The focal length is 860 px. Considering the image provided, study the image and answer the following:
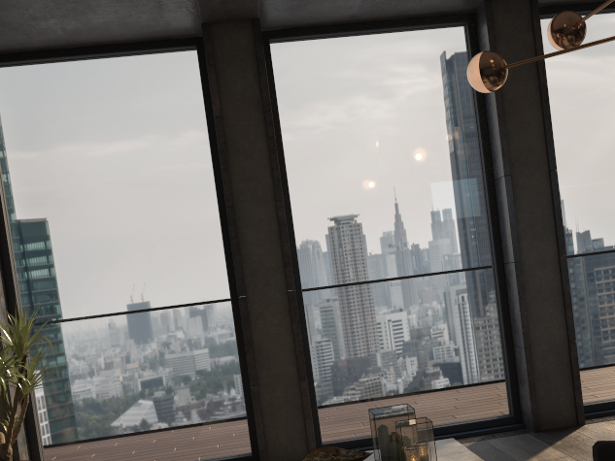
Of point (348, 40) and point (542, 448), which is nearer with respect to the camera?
point (542, 448)

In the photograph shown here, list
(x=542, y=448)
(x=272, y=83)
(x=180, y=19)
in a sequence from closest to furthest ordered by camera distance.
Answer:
(x=542, y=448)
(x=180, y=19)
(x=272, y=83)

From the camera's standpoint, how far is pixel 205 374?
19.7 feet

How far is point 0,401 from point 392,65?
351 cm

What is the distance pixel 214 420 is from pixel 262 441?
0.46m

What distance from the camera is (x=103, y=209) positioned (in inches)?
238

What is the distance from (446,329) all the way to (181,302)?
1.89 metres

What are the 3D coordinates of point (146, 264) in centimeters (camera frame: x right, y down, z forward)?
(-111, 24, 603)

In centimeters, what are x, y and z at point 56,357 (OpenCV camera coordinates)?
(-171, 87, 594)

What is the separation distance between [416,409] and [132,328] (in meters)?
2.08

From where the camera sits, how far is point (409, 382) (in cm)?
608

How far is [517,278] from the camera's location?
5.88 metres

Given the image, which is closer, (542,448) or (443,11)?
(542,448)

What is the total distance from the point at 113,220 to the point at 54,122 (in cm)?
75

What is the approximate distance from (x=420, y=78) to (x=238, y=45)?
1307 mm

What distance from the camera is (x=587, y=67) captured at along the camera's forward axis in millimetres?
6325

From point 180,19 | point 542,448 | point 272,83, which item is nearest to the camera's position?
point 542,448

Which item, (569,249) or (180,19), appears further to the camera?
(569,249)

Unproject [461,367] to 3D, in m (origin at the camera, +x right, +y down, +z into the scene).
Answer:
(1.11, 0.99, 6.11)

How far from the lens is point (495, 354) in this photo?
6.13 meters

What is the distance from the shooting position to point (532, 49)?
19.8 ft

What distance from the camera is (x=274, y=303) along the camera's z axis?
5791 millimetres

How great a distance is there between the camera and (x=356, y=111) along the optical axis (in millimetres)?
6196
